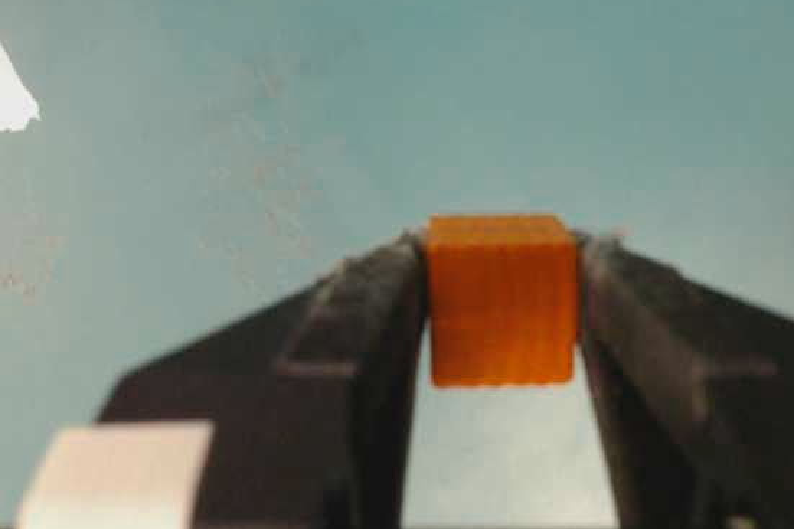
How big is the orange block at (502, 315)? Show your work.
Actual size ≈ 2.8 cm
Edge pixels: (502, 215), (502, 385)
Size in pixels = 385 - 215 = 170 px
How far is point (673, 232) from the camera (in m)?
0.369
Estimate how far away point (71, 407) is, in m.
0.356
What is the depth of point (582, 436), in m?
0.376
